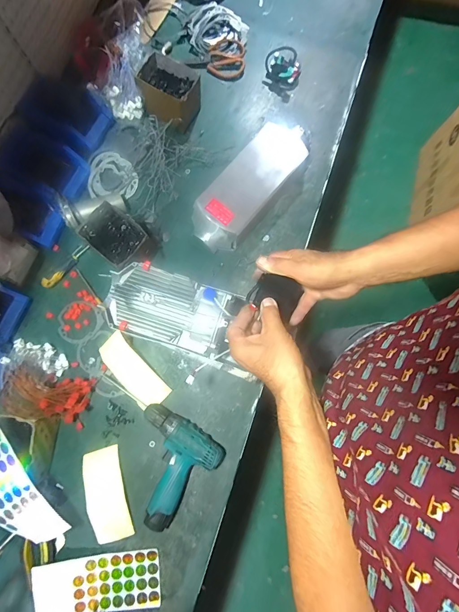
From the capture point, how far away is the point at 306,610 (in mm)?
279

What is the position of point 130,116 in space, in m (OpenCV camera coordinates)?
(-0.243, -0.466, 0.767)

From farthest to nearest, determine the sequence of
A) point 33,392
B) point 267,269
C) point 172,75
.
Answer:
1. point 172,75
2. point 33,392
3. point 267,269

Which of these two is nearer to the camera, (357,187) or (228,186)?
(228,186)

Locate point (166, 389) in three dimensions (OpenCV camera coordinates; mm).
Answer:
(-141, 187, 698)

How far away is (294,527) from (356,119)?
1.840 meters

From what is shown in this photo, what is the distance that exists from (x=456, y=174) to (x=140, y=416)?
1429 millimetres

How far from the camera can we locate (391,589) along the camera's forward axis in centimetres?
22.4

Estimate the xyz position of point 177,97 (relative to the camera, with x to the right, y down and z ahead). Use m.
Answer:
(-0.127, -0.506, 0.757)

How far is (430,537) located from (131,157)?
0.857 metres

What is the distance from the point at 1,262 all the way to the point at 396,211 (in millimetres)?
1736

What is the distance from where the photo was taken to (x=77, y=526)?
652 mm

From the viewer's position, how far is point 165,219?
2.535ft

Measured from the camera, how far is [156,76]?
2.521 ft

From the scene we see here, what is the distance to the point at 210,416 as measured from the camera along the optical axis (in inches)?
27.28

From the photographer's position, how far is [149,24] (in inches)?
33.28

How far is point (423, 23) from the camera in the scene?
69.19 inches

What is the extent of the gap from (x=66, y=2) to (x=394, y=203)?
5.114 feet

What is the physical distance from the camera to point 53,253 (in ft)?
2.491

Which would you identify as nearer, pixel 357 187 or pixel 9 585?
pixel 9 585

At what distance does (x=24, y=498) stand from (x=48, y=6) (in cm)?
107.6

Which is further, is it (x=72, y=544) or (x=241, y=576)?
(x=241, y=576)

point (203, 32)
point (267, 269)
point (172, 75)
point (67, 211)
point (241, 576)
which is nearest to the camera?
point (267, 269)
